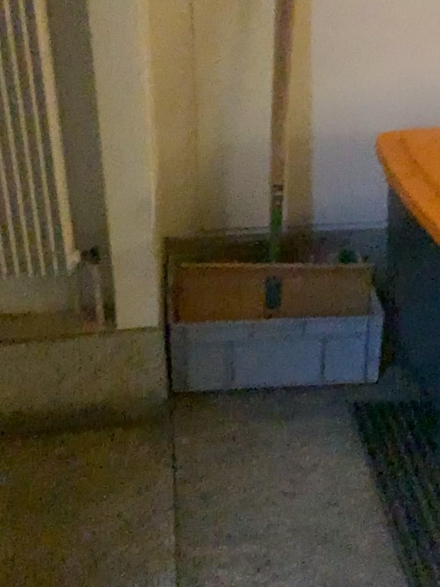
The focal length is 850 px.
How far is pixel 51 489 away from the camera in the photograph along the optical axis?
2085 millimetres

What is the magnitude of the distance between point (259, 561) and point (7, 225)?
956 millimetres

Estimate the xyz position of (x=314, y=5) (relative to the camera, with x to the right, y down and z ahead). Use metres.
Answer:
(0.25, -0.77, 2.22)

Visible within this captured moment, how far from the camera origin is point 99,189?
6.60 ft

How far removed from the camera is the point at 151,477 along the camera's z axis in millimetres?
2115

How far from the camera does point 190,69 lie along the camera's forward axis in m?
2.33

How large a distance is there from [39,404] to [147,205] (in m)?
0.59

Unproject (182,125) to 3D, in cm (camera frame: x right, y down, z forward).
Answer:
(-11, -48, 242)

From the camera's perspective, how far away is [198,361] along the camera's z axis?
2346 mm

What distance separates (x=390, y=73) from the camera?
234cm

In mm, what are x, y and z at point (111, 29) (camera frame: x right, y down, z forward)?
(-232, -560, 1772)

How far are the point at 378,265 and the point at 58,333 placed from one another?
0.86 meters

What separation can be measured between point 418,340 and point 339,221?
2.10 feet

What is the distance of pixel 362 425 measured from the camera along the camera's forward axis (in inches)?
89.3

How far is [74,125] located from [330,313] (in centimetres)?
87

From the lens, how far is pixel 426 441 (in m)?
2.20

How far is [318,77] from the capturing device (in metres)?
2.33
